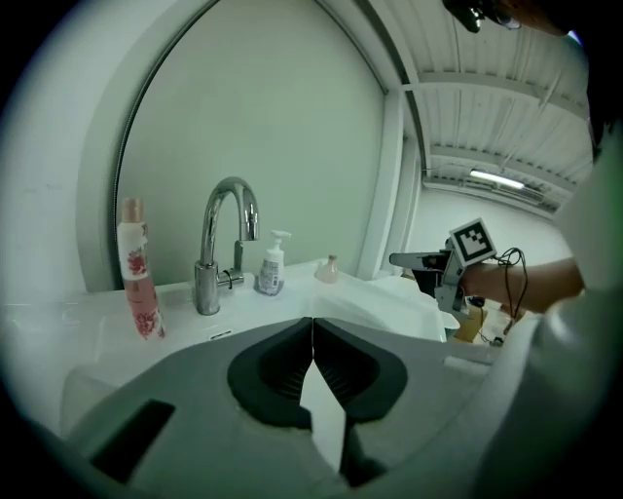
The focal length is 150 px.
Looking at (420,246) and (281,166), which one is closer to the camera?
(281,166)

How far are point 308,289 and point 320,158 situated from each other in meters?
0.63

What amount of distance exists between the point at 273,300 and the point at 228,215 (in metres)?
0.31

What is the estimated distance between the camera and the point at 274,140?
18.78 inches

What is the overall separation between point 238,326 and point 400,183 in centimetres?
262.4

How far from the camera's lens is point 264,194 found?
20.40 inches

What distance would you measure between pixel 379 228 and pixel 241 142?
4.195 ft

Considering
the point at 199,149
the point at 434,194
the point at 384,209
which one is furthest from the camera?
the point at 434,194

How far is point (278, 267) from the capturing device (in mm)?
368

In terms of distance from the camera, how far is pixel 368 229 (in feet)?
4.52

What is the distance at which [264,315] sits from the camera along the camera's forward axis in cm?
31.0

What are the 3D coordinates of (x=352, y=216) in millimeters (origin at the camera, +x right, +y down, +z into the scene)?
(311, -240, 1086)

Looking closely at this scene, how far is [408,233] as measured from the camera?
263.1 cm

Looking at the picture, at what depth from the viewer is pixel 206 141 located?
0.32m

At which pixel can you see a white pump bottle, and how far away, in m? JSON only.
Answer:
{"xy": [272, 266], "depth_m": 0.357}

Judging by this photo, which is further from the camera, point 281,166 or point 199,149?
point 281,166

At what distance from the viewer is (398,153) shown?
1.18 metres

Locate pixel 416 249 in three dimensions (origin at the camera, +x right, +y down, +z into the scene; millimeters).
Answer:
(2975, 24, 3697)

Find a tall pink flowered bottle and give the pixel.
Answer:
(137, 284)
